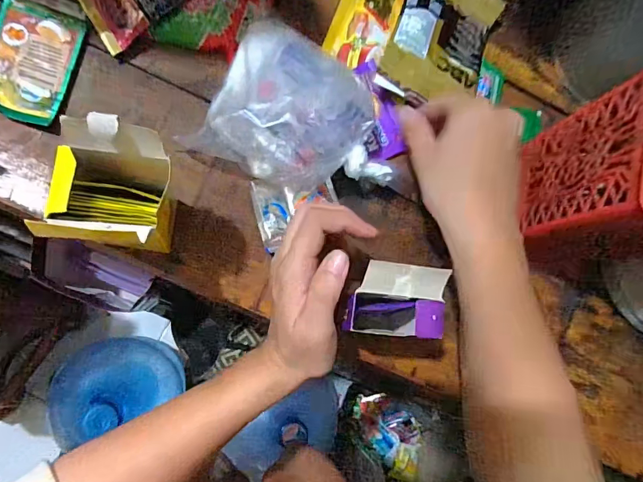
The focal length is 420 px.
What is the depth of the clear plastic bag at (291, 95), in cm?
31.2
